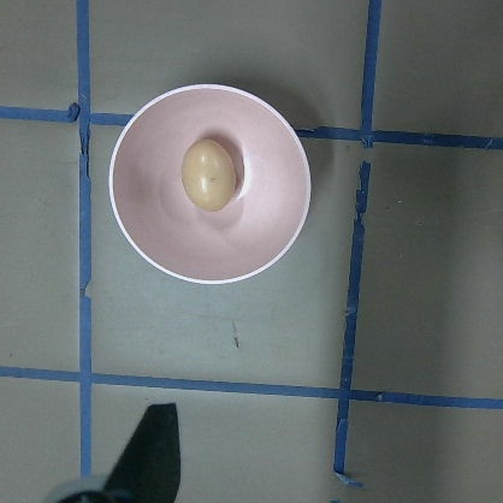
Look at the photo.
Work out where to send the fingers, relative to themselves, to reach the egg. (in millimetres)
left: 86; up: 58; forward: 287
